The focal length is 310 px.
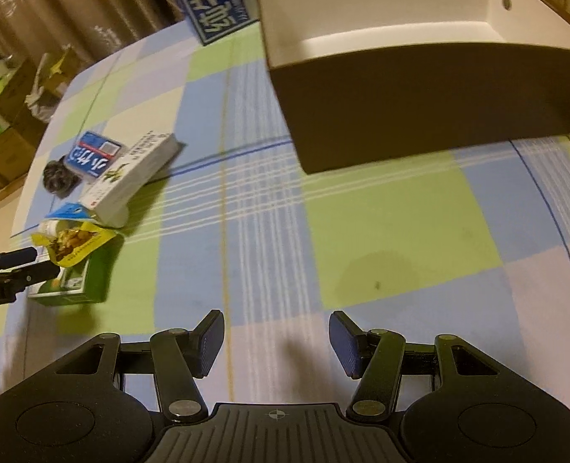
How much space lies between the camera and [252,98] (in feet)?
1.163

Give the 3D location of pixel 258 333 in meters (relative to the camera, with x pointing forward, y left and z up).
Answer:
(0.228, 0.020, -0.077)

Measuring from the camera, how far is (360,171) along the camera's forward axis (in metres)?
0.273

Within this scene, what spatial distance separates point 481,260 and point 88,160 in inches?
15.98

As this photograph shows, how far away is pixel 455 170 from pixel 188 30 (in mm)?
549

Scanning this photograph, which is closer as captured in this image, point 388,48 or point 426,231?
point 388,48

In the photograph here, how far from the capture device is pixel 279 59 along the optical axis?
37.7cm

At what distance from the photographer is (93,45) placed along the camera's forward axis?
4.139 ft

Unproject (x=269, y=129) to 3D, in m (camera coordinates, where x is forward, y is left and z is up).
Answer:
(0.324, 0.016, 0.108)

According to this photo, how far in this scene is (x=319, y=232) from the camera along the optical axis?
0.256 m

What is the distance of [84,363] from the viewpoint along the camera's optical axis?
0.070m

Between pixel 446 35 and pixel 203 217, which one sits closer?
pixel 203 217

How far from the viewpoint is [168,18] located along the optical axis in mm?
1214

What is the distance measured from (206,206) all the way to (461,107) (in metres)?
0.247

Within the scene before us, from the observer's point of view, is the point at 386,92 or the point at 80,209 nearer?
the point at 386,92

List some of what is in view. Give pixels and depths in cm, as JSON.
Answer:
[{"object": "checked tablecloth", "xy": [382, 220], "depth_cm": 24.7}]

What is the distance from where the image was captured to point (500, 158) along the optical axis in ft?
0.799

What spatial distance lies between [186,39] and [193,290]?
0.483m
